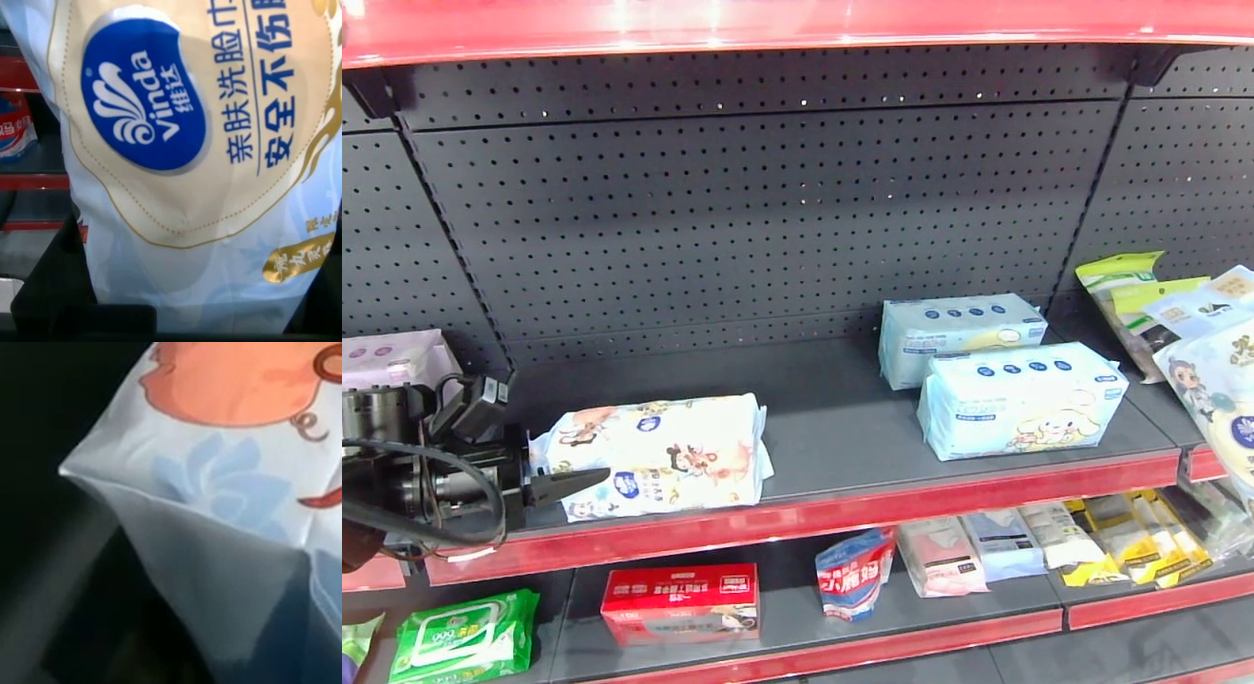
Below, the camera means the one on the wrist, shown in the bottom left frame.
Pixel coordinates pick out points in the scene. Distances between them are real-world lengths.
Question: The spot at pixel 37,654 to the spot at pixel 33,603, how far?
Answer: 0.017 m

Question: I'm trying to figure out if the spot at pixel 127,346 or the spot at pixel 33,603 is closer to the camera. Which?
Options: the spot at pixel 127,346 | the spot at pixel 33,603
Answer: the spot at pixel 33,603

Question: What's the z-distance of the spot at pixel 37,654 from the camera?
Options: 0.604 m | 0.289 m | 0.200 m | 0.418 m
Answer: 0.200 m

Question: I need to know: is the spot at pixel 46,667 over 0.3 m from the camera?
Options: Yes | No
Answer: No

Question: Kindly provide the distance between the spot at pixel 127,346 and the spot at pixel 39,583.
Options: 0.057 m | 0.116 m | 0.237 m
Answer: 0.116 m

Question: Give me the range from the camera to the spot at pixel 39,583.
Options: 0.324 m | 0.491 m | 0.214 m | 0.141 m
Answer: 0.214 m

